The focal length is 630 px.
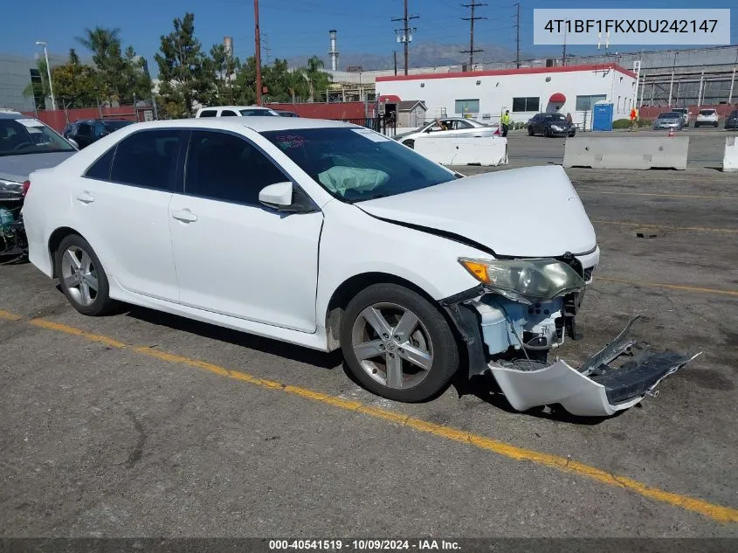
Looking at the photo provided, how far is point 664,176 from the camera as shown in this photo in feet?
49.4

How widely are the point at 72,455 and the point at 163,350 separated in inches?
57.5

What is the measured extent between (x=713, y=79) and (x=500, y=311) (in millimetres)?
87133

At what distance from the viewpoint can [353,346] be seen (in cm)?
386

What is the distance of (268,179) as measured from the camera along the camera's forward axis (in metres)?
4.16

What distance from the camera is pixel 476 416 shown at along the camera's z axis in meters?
3.65

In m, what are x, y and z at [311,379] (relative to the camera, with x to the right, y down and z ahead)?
(-0.38, 0.68, 4.21)

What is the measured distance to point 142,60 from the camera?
170ft

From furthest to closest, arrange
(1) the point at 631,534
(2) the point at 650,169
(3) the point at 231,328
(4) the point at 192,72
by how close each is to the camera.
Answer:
(4) the point at 192,72 > (2) the point at 650,169 > (3) the point at 231,328 > (1) the point at 631,534

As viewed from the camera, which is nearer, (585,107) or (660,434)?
(660,434)

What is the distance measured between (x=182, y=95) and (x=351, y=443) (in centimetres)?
4607

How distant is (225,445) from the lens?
135 inches

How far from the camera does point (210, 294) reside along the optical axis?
442 cm

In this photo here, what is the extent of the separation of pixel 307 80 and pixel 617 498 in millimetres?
68304

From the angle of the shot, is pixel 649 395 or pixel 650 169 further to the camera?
pixel 650 169

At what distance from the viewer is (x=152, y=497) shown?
299 cm

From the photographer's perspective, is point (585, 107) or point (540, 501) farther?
point (585, 107)

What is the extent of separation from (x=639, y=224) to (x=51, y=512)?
8.72 m

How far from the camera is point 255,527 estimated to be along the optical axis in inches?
108

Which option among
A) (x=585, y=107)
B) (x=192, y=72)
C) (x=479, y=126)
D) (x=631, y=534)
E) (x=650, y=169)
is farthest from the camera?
(x=585, y=107)

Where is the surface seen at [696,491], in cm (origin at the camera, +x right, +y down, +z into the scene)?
(150, 98, 291)

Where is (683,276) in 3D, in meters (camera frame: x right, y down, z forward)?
(3.21, 0.00, 6.48)

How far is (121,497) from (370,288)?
167cm
